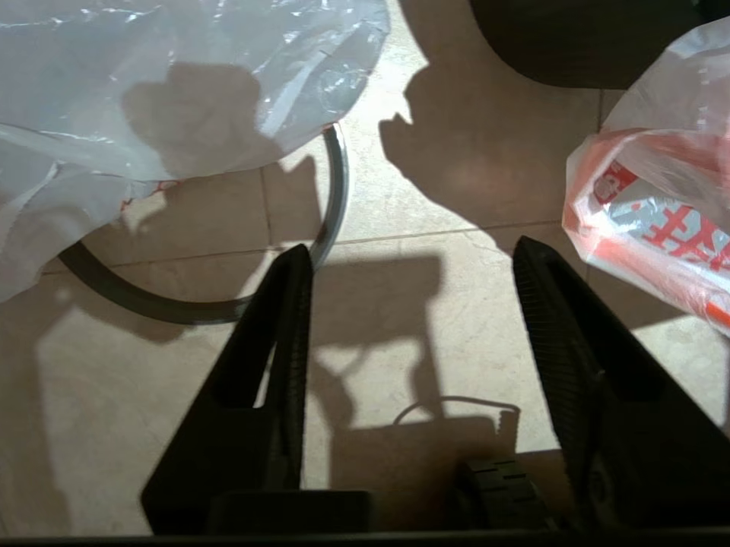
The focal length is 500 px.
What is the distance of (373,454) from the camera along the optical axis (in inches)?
21.08

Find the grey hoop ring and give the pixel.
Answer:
(335, 199)

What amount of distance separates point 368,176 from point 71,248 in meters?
0.265

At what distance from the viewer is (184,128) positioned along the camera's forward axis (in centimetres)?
32.2

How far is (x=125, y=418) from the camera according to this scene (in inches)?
19.12

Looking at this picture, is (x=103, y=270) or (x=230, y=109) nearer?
(x=230, y=109)

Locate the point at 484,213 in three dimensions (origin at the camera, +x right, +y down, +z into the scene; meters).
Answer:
(0.109, -0.056, 0.465)

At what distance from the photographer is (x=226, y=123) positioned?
0.332 m

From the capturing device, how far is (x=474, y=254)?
1.561ft

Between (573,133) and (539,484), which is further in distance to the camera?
(539,484)

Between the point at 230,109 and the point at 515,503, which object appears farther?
the point at 515,503

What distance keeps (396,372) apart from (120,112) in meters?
0.334

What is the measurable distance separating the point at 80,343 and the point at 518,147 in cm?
44.0

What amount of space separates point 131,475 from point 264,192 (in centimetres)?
32.6

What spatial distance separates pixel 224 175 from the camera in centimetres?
42.9

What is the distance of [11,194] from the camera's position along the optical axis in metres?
0.297

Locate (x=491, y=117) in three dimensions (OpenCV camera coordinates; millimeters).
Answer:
(110, -139, 441)

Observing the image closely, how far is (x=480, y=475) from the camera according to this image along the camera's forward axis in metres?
0.478
